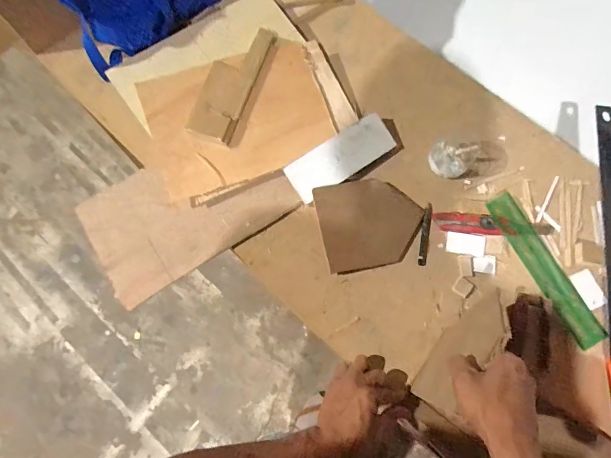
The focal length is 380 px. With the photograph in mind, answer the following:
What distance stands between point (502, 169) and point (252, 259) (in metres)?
0.438

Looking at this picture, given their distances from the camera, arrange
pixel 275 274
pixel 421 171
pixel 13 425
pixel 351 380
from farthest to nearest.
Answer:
pixel 13 425, pixel 421 171, pixel 275 274, pixel 351 380

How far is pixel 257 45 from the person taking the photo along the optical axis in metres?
0.615

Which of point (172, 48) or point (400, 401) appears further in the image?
point (172, 48)

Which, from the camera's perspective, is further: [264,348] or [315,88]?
[264,348]

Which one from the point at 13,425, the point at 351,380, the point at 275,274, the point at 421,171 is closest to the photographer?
the point at 351,380

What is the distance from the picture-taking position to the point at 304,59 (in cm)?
63.2

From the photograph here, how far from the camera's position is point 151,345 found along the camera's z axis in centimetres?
122.8

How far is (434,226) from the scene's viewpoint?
1.947 feet

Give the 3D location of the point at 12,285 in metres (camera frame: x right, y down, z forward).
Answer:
(-0.963, 0.185, 1.243)

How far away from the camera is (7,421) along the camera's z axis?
3.892ft

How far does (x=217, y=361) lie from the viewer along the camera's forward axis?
4.147 feet

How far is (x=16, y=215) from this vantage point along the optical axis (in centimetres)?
123.5

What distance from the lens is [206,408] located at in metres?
1.179

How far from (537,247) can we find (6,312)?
143.3 centimetres

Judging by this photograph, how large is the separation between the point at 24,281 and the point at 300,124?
3.802 ft

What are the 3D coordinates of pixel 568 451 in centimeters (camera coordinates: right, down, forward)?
(34.0, 28.8, 48.9)

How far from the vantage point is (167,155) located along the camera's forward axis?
0.575 metres

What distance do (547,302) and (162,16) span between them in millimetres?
740

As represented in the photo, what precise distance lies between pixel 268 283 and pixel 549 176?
491mm

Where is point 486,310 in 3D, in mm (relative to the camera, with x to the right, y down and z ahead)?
(231, 104, 482)

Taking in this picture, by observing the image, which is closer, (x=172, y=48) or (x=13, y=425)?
(x=172, y=48)

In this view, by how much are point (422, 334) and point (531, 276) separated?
191 mm
